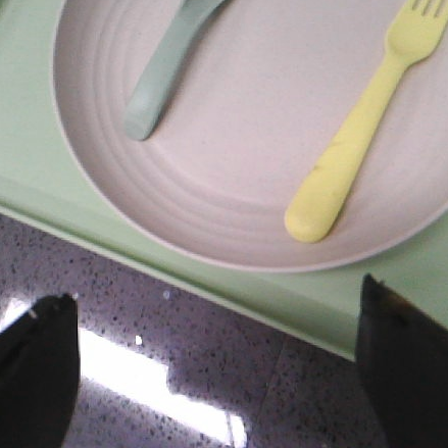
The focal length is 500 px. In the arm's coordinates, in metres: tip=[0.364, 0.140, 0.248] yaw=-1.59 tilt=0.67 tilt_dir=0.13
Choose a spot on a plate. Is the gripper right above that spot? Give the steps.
Plate: at (282, 64)
Where the gripper would land: (250, 337)
Offset right in the picture ≈ 0.023 m
Offset up in the picture ≈ 0.141 m
Picture right, in the arm's axes = (cos(yaw), sin(yaw)) = (cos(-1.59), sin(-1.59)) = (-0.019, -1.000)
Picture up, in the arm's axes = (-sin(yaw), cos(yaw)) = (1.000, -0.019)
Move = offset right × picture right + offset up × picture up = 0.023 × (-0.019, -1.000) + 0.141 × (1.000, -0.019) = (0.141, -0.026) m
New position = tip + move = (0.364, 0.140) + (0.141, -0.026) = (0.505, 0.114) m
Distance to move = √(0.141² + (-0.026)²) = 0.143 m
Lined up (within 0.02 m)? 0.143 ≥ 0.02, so no
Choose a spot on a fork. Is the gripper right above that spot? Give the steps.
Fork: at (413, 37)
Where the gripper would land: (250, 337)
Offset right in the picture ≈ 0.092 m
Offset up in the picture ≈ 0.149 m
Picture right, in the arm's axes = (cos(yaw), sin(yaw)) = (cos(-1.59), sin(-1.59)) = (-0.019, -1.000)
Picture up, in the arm's axes = (-sin(yaw), cos(yaw)) = (1.000, -0.019)
Move = offset right × picture right + offset up × picture up = 0.092 × (-0.019, -1.000) + 0.149 × (1.000, -0.019) = (0.147, -0.095) m
New position = tip + move = (0.364, 0.140) + (0.147, -0.095) = (0.511, 0.045) m
Distance to move = √(0.147² + (-0.095)²) = 0.175 m
Lined up (within 0.02 m)? 0.175 ≥ 0.02, so no
